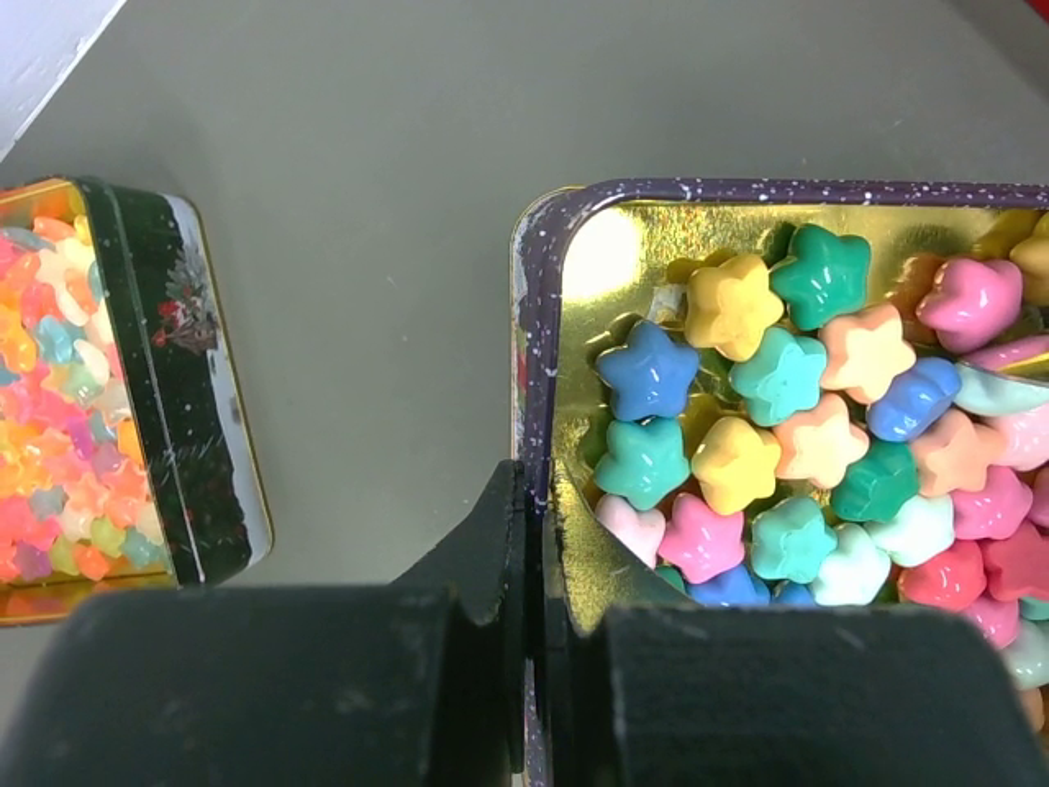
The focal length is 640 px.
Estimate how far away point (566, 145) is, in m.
0.238
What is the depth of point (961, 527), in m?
0.165
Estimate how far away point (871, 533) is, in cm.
16.7
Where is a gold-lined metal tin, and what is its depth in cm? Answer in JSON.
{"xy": [541, 295], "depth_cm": 10.6}
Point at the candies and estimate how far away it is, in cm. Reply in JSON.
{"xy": [771, 443], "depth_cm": 15.6}
